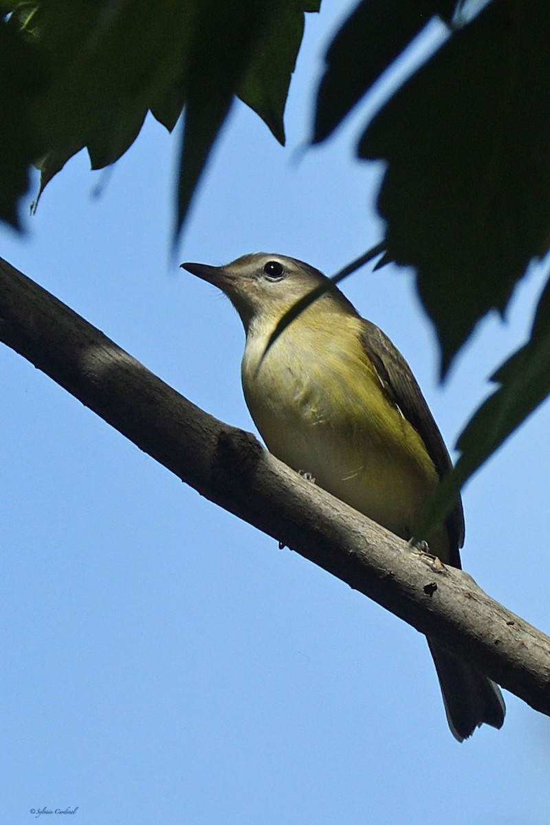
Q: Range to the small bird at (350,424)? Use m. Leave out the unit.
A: 0.294
